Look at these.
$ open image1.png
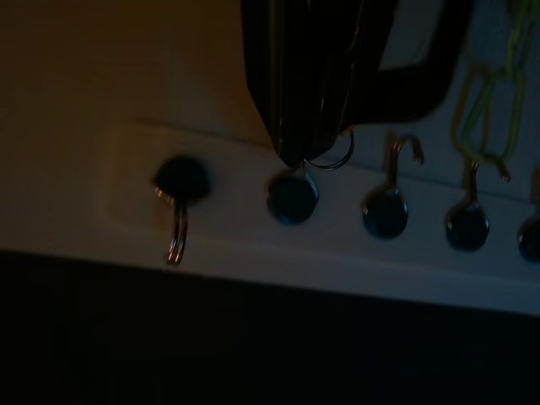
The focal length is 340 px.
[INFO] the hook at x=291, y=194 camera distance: 146 millimeters
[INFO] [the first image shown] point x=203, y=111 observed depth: 131 millimeters
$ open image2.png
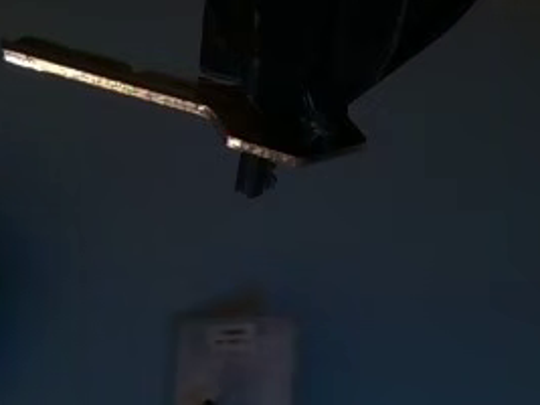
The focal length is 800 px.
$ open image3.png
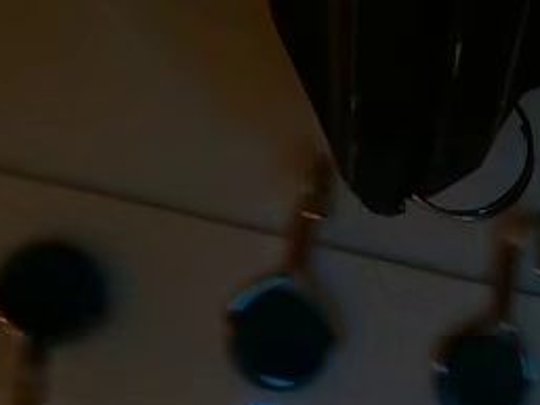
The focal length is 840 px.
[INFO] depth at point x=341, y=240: 174 millimeters
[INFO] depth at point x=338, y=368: 178 millimeters
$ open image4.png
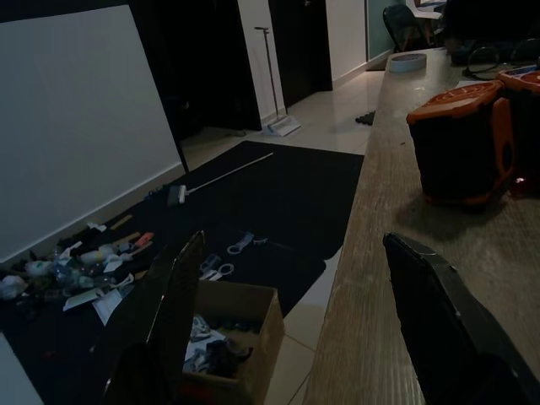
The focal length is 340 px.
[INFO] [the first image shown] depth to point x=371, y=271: 167 millimeters
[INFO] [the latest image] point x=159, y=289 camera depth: 76 millimeters
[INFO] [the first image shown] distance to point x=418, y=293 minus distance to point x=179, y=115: 45 millimeters
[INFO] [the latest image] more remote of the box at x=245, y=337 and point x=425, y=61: the box at x=245, y=337
